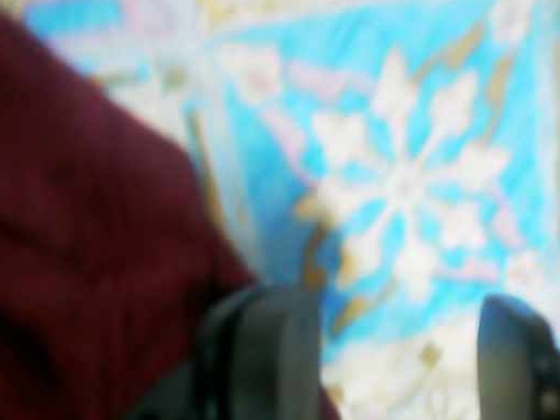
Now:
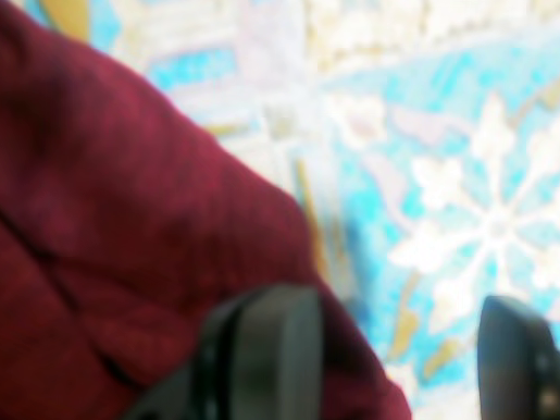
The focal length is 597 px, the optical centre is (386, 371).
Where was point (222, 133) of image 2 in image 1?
[110, 82]
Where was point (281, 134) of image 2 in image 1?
[172, 85]
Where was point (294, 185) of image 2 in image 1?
[189, 138]
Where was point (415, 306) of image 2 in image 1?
[322, 262]
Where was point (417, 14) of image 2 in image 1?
out of view
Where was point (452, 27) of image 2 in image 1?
out of view
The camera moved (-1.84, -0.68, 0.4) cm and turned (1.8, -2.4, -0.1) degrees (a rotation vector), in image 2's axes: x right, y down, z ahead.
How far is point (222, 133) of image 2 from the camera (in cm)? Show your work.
Match in image 1: (110, 82)
Lens distortion: small
With the camera's turn undone = (110, 82) rotated by (-1.8, 2.4, 0.1) degrees = (144, 109)
Parallax in x = 144 − 222 = -78 px
Pixels from centre = 144 − 386 = -242 px
Depth = (focal length × move right − pixels from centre × move ahead) / parallax = (597 × (-1.84) − (-242) × 0.4) / (-78) = (-1098.48 − (-96.8)) / (-78) = -1001.68 / (-78) = 12.8 cm
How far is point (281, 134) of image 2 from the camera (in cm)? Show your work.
Match in image 1: (172, 85)
Lens distortion: small
With the camera's turn undone = (172, 85) rotated by (-1.8, 2.4, 0.1) degrees = (203, 111)
Parallax in x = 203 − 281 = -78 px
Pixels from centre = 203 − 386 = -183 px
Depth = (focal length × move right − pixels from centre × move ahead) / parallax = (597 × (-1.84) − (-183) × 0.4) / (-78) = (-1098.48 − (-73.2)) / (-78) = -1025.28 / (-78) = 13.1 cm
